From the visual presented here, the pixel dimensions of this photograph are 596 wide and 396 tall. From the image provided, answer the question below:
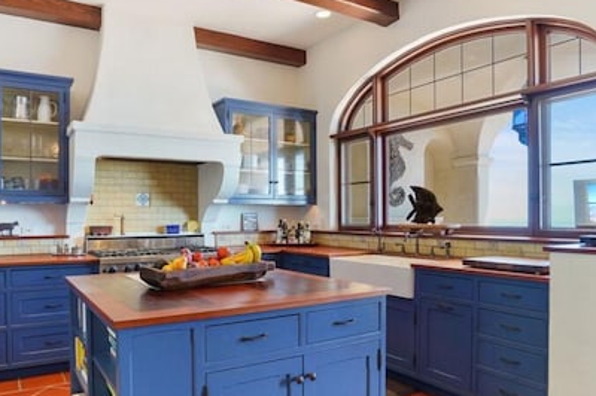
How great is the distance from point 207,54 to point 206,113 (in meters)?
0.94

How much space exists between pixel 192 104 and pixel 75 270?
6.22ft

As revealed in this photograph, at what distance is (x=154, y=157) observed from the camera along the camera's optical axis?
4.09 meters

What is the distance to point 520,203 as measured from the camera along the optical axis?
12.2 feet

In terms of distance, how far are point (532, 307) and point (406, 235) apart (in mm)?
1573

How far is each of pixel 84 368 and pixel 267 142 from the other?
3.35m

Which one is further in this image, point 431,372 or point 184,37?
point 184,37

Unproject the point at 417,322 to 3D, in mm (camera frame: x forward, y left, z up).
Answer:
(3333, -834, -889)

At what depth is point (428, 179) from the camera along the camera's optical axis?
4.99m

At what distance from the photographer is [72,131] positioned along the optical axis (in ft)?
12.2

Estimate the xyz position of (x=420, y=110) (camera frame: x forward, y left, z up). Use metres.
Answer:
(4.47, -1.11, 0.79)

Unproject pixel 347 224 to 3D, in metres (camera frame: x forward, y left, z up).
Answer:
(5.15, -0.53, -0.30)

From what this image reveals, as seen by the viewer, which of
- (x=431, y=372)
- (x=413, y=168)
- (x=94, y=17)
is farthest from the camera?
(x=413, y=168)

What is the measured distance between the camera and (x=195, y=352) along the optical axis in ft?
5.21

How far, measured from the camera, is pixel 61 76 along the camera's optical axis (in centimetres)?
394

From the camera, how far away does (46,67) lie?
406cm

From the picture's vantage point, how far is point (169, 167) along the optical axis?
15.2 feet

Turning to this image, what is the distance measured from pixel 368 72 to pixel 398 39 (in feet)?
1.46

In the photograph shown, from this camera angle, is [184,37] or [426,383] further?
[184,37]

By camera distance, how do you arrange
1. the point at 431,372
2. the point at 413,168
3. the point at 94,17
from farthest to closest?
1. the point at 413,168
2. the point at 94,17
3. the point at 431,372

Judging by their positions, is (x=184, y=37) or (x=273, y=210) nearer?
(x=184, y=37)

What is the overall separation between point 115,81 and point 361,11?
7.29 feet

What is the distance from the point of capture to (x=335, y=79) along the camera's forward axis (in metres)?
5.08
